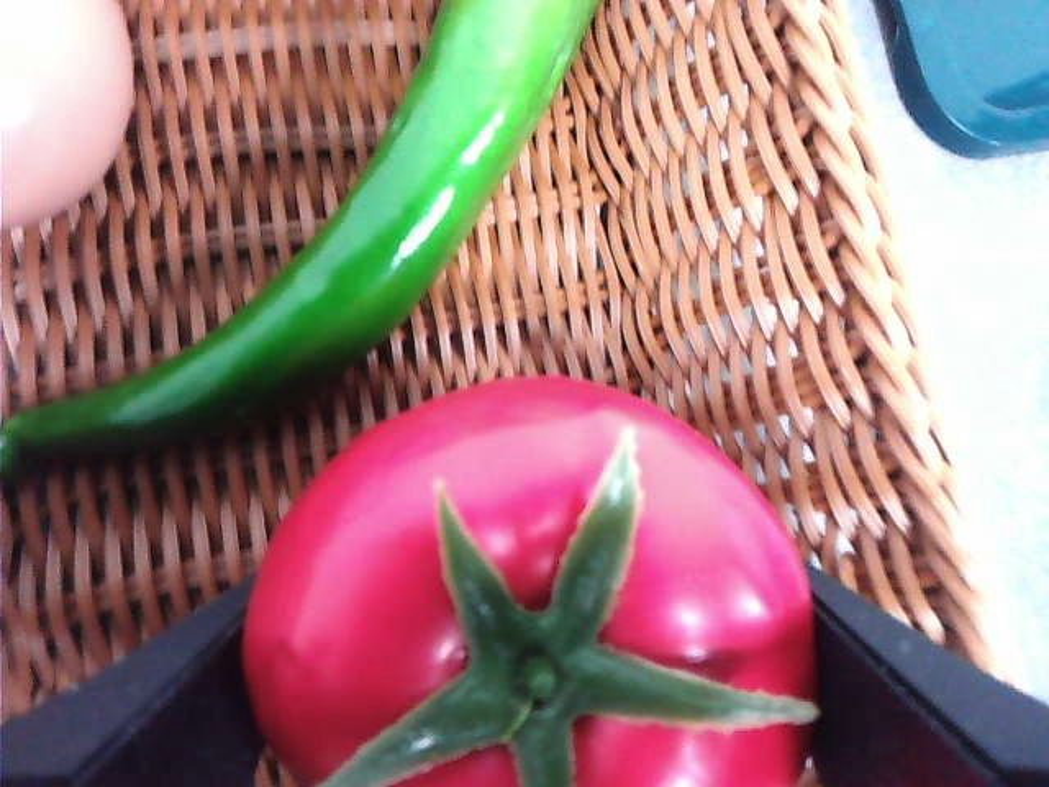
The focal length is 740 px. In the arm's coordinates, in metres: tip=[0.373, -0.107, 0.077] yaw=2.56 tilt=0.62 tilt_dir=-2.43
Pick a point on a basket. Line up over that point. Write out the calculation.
Basket: at (682, 246)
Going straight down, the gripper lands at: (542, 573)
Error right in the image ≈ 0.035 m
Error up in the image ≈ 0.069 m
Image right, in the arm's axes = (cos(yaw), sin(yaw)) = (cos(2.56), sin(2.56)) = (-0.836, 0.549)
Image up, in the arm's axes = (-sin(yaw), cos(yaw)) = (-0.549, -0.836)
Move = error right · image right + error up · image up = 0.035 · (-0.836, 0.549) + 0.069 · (-0.549, -0.836) = (-0.067, -0.038) m
Target = tip + move = (0.373, -0.107) + (-0.067, -0.038) = (0.306, -0.145) m
Distance to move = √((-0.067)² + (-0.038)²) = 0.077 m
Lined up before the move (within 0.02 m)? 0.077 ≥ 0.02, so no
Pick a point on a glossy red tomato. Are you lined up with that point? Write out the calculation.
Glossy red tomato: at (351, 632)
Going straight down, the gripper lands at: (542, 573)
Error right in the image ≈ -0.029 m
Error up in the image ≈ -0.007 m
Image right, in the arm's axes = (cos(yaw), sin(yaw)) = (cos(2.56), sin(2.56)) = (-0.836, 0.549)
Image up, in the arm's axes = (-sin(yaw), cos(yaw)) = (-0.549, -0.836)
Move = error right · image right + error up · image up = -0.029 · (-0.836, 0.549) + (-0.007) · (-0.549, -0.836) = (0.028, -0.010) m
Target = tip + move = (0.373, -0.107) + (0.028, -0.010) = (0.401, -0.117) m
Distance to move = √(0.028² + (-0.010)²) = 0.030 m
Lined up (within 0.02 m)? 0.030 ≥ 0.02, so no
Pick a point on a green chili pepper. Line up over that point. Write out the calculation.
Green chili pepper: at (497, 58)
Going straight down, the gripper lands at: (542, 573)
Error right in the image ≈ -0.009 m
Error up in the image ≈ 0.099 m
Image right, in the arm's axes = (cos(yaw), sin(yaw)) = (cos(2.56), sin(2.56)) = (-0.836, 0.549)
Image up, in the arm's axes = (-sin(yaw), cos(yaw)) = (-0.549, -0.836)
Move = error right · image right + error up · image up = -0.009 · (-0.836, 0.549) + 0.099 · (-0.549, -0.836) = (-0.047, -0.088) m
Target = tip + move = (0.373, -0.107) + (-0.047, -0.088) = (0.326, -0.195) m
Distance to move = √((-0.047)² + (-0.088)²) = 0.100 m
Lined up before the move (within 0.02 m)? 0.100 ≥ 0.02, so no
